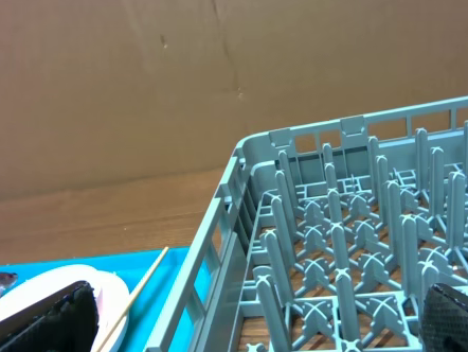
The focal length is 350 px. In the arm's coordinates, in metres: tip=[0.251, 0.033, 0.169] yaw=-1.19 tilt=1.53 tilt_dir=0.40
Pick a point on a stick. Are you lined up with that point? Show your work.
Stick: pixel (157, 262)
Going straight down, the gripper lands: below the picture
Offset right in the picture: about -0.158 m
Offset up in the picture: about 0.232 m
Picture right, in the arm's axes = (cos(yaw), sin(yaw)) = (cos(-1.19), sin(-1.19)) = (0.372, -0.928)
Picture up, in the arm's axes = (-sin(yaw), cos(yaw)) = (0.928, 0.372)
Move = offset right * picture right + offset up * picture up = -0.158 * (0.372, -0.928) + 0.232 * (0.928, 0.372) = (0.157, 0.233) m
Target = tip + move = (0.251, 0.033) + (0.157, 0.233) = (0.408, 0.266) m
Length of the move = sqrt(0.157^2 + 0.233^2) = 0.281 m
Lined up (within 0.02 m)? 0.281 >= 0.02, so no
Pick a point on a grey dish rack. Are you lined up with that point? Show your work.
Grey dish rack: pixel (457, 207)
Going straight down, the gripper lands: below the picture
Offset right in the picture: about 0.150 m
Offset up in the picture: about 0.190 m
Picture right, in the arm's axes = (cos(yaw), sin(yaw)) = (cos(-1.19), sin(-1.19)) = (0.372, -0.928)
Picture up, in the arm's axes = (-sin(yaw), cos(yaw)) = (0.928, 0.372)
Move = offset right * picture right + offset up * picture up = 0.150 * (0.372, -0.928) + 0.190 * (0.928, 0.372) = (0.232, -0.069) m
Target = tip + move = (0.251, 0.033) + (0.232, -0.069) = (0.483, -0.036) m
Length of the move = sqrt(0.232^2 + (-0.069)^2) = 0.242 m
Lined up (within 0.02 m)? 0.242 >= 0.02, so no
